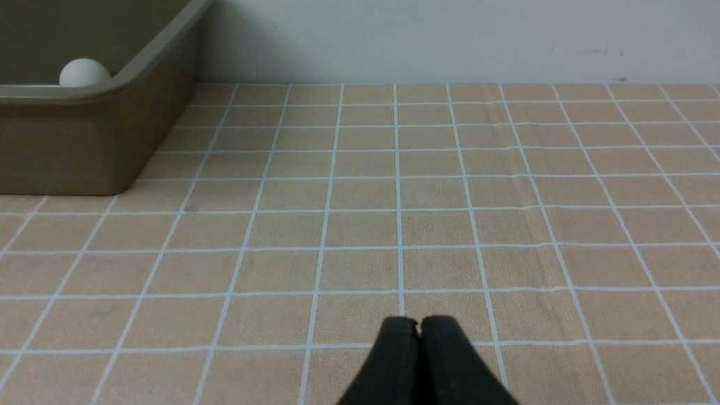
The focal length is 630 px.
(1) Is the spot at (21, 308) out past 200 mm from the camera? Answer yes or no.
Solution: Yes.
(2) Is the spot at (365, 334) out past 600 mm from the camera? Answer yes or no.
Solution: No.
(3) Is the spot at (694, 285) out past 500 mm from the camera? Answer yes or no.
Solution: No.
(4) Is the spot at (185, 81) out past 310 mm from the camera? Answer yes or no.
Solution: Yes.
